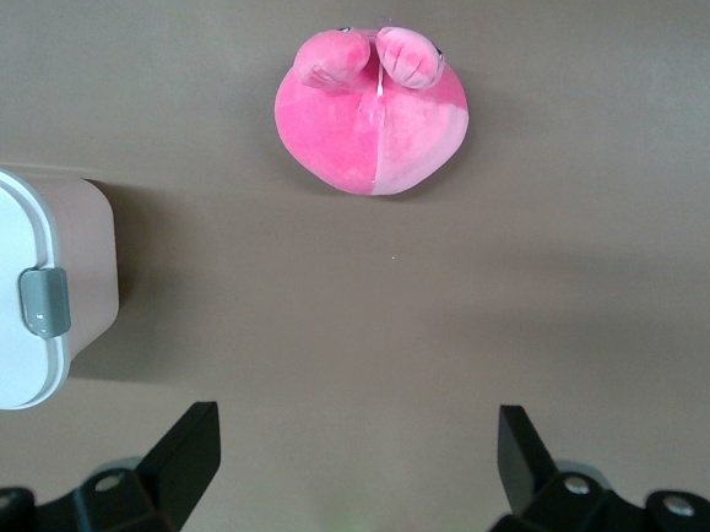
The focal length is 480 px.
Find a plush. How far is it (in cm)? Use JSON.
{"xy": [372, 110], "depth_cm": 39.0}
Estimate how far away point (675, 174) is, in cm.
53.8
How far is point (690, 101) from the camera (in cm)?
52.0
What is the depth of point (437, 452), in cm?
62.5
